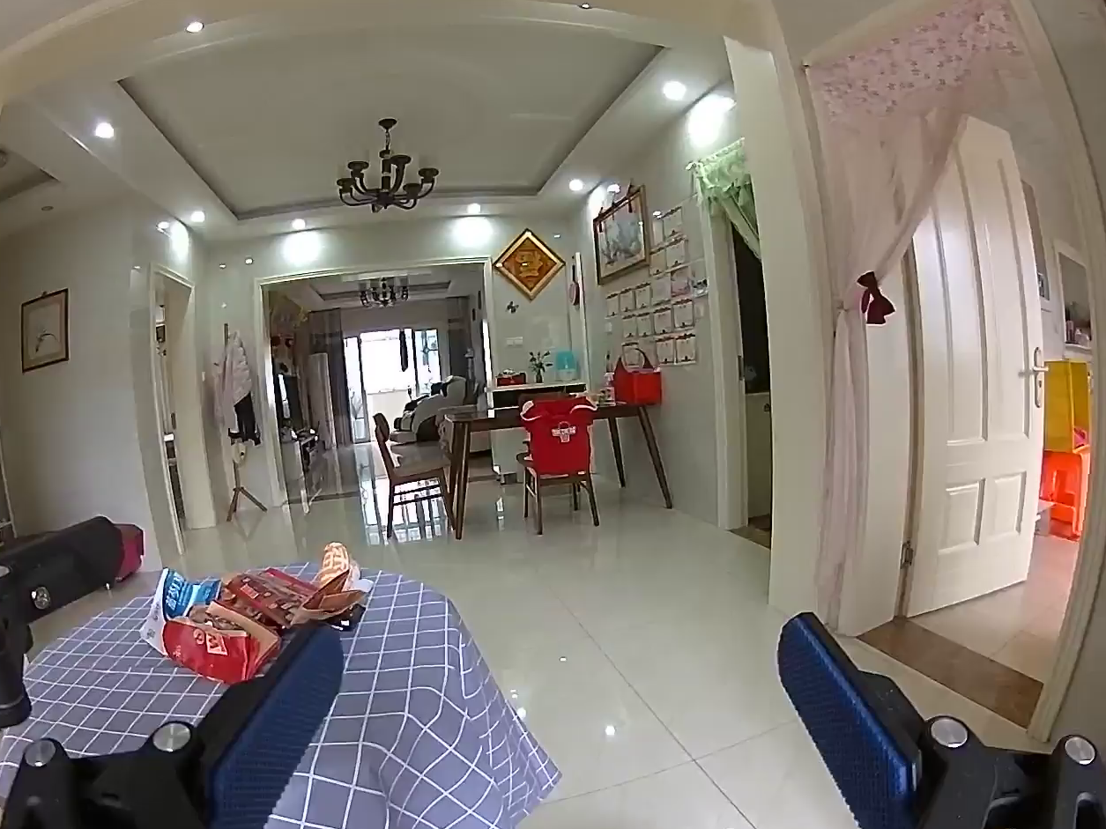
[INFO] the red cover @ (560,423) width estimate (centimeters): 34
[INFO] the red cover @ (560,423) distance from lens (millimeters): 3086
